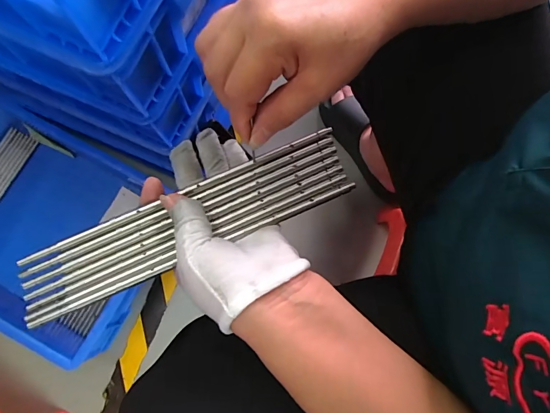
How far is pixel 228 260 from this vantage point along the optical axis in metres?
0.237

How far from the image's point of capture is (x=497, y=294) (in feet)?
0.620

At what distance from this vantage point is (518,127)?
236mm

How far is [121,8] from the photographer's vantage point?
11.50 inches

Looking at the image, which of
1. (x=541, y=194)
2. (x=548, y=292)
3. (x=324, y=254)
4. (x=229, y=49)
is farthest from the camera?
(x=324, y=254)

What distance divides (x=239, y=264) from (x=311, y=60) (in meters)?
0.132

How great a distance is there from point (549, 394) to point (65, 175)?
76.1 cm

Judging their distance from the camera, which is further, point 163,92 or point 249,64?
point 163,92

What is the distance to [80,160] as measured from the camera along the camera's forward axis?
0.705m

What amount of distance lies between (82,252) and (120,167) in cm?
36.4

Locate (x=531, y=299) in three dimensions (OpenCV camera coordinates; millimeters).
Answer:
(115, 42, 167)

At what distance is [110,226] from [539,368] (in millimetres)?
266

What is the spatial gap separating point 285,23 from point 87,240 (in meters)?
0.202

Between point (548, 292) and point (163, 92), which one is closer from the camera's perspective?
point (548, 292)

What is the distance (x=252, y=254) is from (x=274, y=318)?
0.043 metres

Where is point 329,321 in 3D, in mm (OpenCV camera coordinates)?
(35, 73, 237)

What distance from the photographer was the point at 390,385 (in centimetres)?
23.7

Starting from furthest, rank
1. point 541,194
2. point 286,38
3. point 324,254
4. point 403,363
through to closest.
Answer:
point 324,254
point 403,363
point 286,38
point 541,194

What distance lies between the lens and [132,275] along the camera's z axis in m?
0.267

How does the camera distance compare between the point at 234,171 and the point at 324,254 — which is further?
the point at 324,254

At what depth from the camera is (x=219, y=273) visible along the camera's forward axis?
23.1 centimetres

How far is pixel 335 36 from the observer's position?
216 mm

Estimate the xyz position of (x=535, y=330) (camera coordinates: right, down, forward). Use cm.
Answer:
(11.0, 5.2, 15.8)
